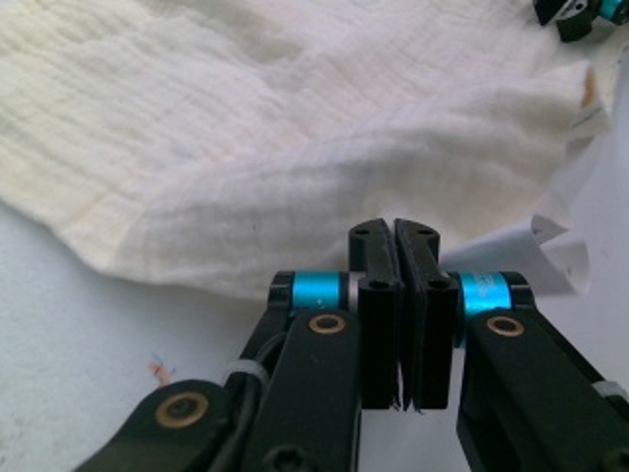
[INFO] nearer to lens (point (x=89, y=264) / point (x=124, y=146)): point (x=89, y=264)
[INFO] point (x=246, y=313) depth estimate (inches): 5.4
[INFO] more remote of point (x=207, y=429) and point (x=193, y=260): point (x=193, y=260)
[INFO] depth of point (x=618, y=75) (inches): 8.7
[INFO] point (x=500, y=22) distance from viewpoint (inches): 9.6
